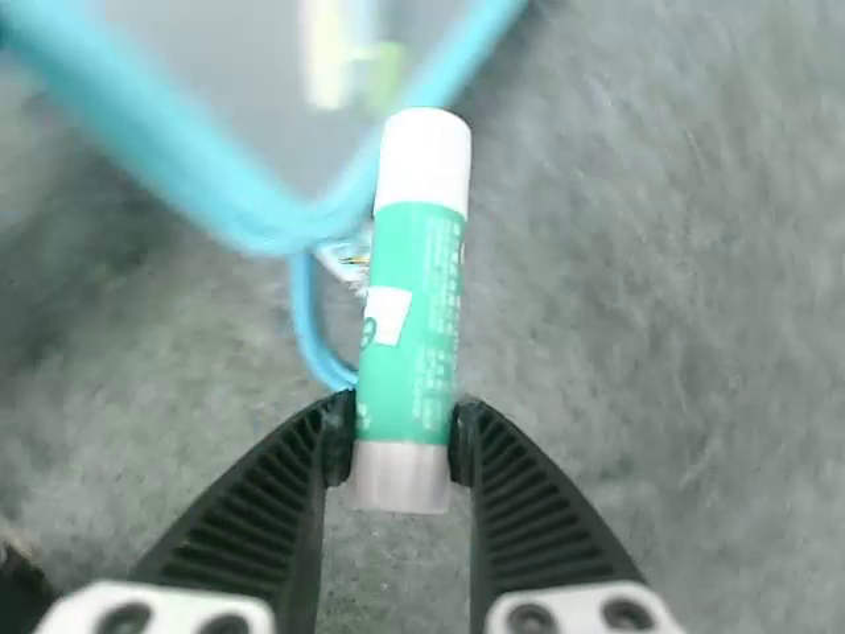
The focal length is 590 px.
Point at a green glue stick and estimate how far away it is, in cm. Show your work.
Location: (409, 340)
Endpoints: (397, 512), (424, 108)
Apparent size = √((424 − 397)² + (512 − 108)²) = 405 px
Physical size ≈ 8.5 cm
Distance = focal length × physical size / apparent size = 590 × 8.5 / 405 = 12.4 cm
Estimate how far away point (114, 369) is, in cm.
26.1
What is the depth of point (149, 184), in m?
0.253
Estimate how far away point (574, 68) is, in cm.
27.0
